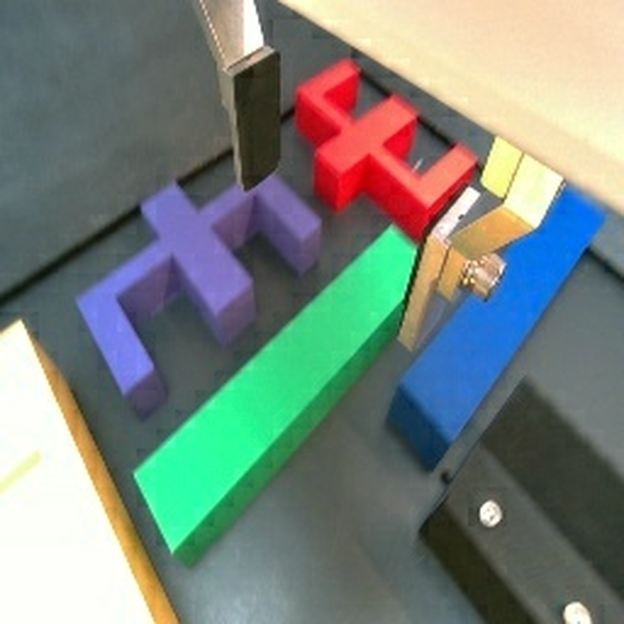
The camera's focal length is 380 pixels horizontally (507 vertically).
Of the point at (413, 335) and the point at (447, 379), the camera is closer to the point at (413, 335).
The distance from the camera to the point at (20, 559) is 0.155m.
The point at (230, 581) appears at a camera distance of 0.202m.
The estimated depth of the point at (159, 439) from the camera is 0.235m.
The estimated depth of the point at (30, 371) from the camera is 0.192m.
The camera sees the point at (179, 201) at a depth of 0.285m.
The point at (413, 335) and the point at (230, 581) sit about 0.147m from each other.
